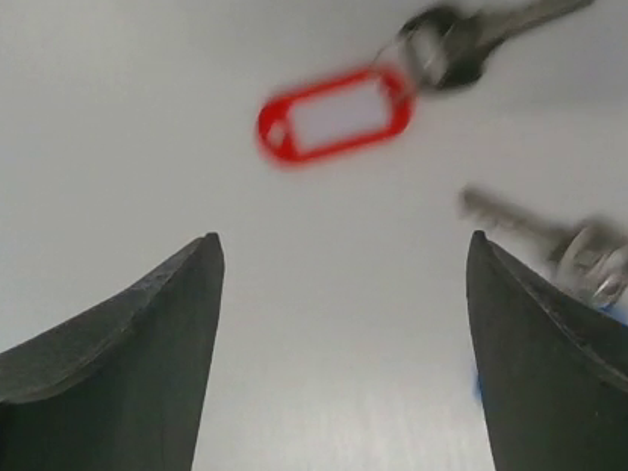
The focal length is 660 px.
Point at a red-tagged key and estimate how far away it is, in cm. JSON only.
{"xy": [345, 112], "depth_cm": 19.6}
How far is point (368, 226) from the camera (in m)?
0.202
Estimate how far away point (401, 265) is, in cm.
20.2
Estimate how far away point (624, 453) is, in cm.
6.6
